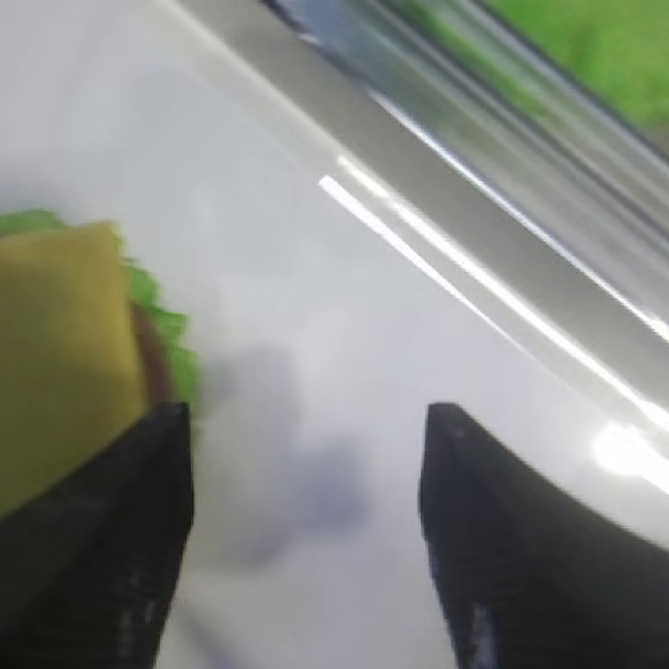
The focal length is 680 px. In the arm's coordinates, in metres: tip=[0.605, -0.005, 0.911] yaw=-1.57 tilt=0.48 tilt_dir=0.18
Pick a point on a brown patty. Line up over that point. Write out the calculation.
Brown patty: at (158, 379)
Going straight down, the gripper lands at: (330, 426)
Gap right in the image ≈ -0.038 m
Gap up in the image ≈ 0.013 m
Image right, in the arm's axes = (cos(yaw), sin(yaw)) = (cos(-1.57), sin(-1.57)) = (0.001, -1.000)
Image up, in the arm's axes = (-sin(yaw), cos(yaw)) = (1.000, 0.001)
Move = gap right · image right + gap up · image up = -0.038 · (0.001, -1.000) + 0.013 · (1.000, 0.001) = (0.013, 0.038) m
Target = tip + move = (0.605, -0.005) + (0.013, 0.038) = (0.618, 0.033) m
Distance to move = √(0.013² + 0.038²) = 0.040 m
Lined up before the move (within 0.02 m)? 0.040 ≥ 0.02, so no
